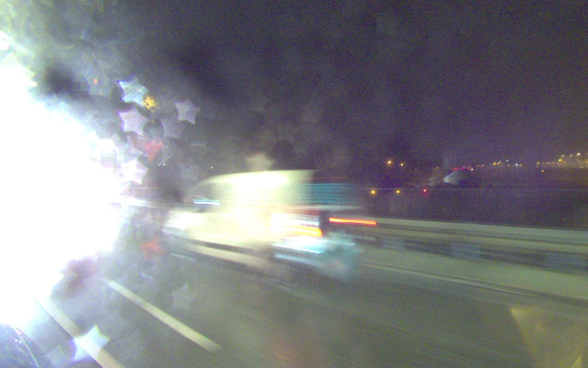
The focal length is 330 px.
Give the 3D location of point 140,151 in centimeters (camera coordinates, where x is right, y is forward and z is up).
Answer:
(-2876, 6040, 594)

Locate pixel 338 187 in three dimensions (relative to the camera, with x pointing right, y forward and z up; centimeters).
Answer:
(56, 412, -4)

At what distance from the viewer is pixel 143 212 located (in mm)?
17266

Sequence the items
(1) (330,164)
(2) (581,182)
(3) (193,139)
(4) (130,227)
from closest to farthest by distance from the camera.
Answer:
(1) (330,164)
(2) (581,182)
(4) (130,227)
(3) (193,139)

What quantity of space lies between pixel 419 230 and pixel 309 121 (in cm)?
308

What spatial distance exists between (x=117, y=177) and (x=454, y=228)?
61.1m

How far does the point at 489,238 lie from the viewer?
528 cm

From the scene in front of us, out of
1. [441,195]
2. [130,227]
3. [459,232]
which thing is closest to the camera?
[459,232]

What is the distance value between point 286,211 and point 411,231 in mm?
2781

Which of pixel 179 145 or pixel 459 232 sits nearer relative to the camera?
pixel 459 232

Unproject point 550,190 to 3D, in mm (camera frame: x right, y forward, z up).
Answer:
(5458, 7144, -129)

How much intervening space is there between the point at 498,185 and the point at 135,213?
16276mm

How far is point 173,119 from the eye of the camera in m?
72.3

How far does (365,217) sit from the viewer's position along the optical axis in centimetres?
435

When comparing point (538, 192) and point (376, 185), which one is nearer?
point (376, 185)

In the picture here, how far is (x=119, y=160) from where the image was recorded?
5657 cm

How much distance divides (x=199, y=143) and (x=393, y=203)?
73532 mm

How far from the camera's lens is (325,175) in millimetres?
4193

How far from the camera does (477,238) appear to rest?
5350 mm

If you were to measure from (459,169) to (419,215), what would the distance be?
64964 mm

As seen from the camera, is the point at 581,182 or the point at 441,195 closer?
the point at 581,182

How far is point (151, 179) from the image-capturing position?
49990 millimetres

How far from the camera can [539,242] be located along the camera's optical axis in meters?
4.85
